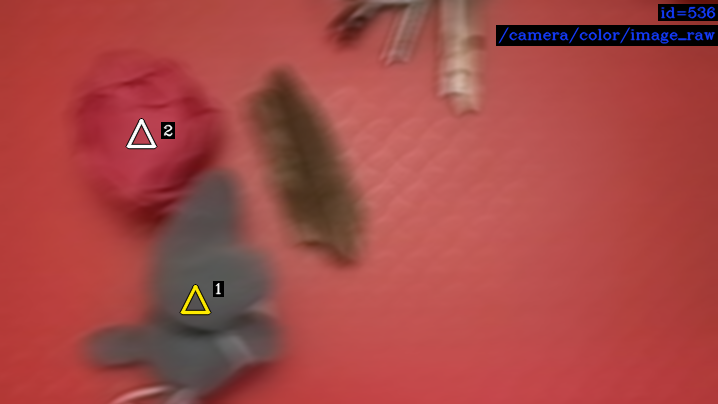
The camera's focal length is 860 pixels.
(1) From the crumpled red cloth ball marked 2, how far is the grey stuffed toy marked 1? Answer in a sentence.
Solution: The crumpled red cloth ball marked 2 and the grey stuffed toy marked 1 sit about 5.7 cm from each other.
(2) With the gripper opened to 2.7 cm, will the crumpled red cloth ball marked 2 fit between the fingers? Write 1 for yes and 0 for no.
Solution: 0
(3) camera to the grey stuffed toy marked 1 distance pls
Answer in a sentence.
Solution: In camera coordinates, the grey stuffed toy marked 1 has a depth of 27.3 cm.
